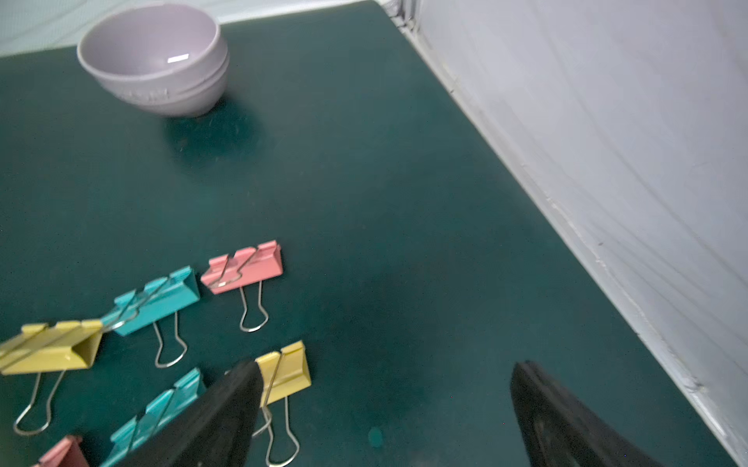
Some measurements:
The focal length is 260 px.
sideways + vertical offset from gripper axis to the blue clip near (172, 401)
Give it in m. 0.135 meters to the left, 0.082 meters down.
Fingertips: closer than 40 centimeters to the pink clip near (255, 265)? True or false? True.
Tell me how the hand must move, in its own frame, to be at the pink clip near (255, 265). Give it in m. 0.101 meters to the left, 0.031 meters down, 0.114 meters forward.
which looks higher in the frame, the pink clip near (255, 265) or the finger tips The pink clip near (255, 265).
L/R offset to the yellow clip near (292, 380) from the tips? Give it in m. 0.060 meters to the left.
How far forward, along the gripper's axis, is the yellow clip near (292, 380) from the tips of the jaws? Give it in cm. 5.4 centimeters.
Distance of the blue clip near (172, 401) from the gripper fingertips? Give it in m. 0.163 meters.
